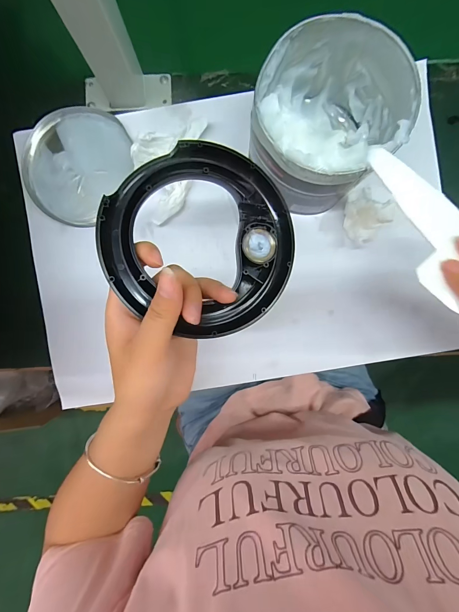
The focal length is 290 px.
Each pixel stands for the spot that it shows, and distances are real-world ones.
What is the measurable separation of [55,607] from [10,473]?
45.40 inches

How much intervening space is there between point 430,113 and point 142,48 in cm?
73.7

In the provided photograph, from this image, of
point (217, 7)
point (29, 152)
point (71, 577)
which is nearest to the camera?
point (71, 577)

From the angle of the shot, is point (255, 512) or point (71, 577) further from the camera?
point (71, 577)

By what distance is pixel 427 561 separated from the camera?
0.171 m

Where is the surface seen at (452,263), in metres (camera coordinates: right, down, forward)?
(0.173, -0.033, 0.224)

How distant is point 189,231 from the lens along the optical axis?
0.332 metres

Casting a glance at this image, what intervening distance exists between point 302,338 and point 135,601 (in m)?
0.256

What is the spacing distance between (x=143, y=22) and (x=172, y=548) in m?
1.002

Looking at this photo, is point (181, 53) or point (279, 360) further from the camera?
point (181, 53)

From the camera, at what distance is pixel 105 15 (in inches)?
9.71

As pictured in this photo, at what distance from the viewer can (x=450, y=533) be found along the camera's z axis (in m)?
0.179

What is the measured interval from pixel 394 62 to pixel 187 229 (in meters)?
0.236

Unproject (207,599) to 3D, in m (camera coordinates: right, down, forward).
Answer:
(-0.012, 0.168, 0.165)

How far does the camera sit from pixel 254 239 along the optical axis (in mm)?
207

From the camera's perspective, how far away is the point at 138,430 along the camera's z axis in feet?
0.702

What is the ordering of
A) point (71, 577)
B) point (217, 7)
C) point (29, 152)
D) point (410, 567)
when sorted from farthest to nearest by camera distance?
point (217, 7), point (29, 152), point (71, 577), point (410, 567)

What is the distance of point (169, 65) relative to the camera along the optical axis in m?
0.767

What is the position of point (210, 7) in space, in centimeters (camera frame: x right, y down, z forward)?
(-4.8, -73.9, 71.6)

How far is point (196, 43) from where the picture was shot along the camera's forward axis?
756mm

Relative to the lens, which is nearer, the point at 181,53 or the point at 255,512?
the point at 255,512

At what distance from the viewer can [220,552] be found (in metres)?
0.184

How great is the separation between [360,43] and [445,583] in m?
0.391
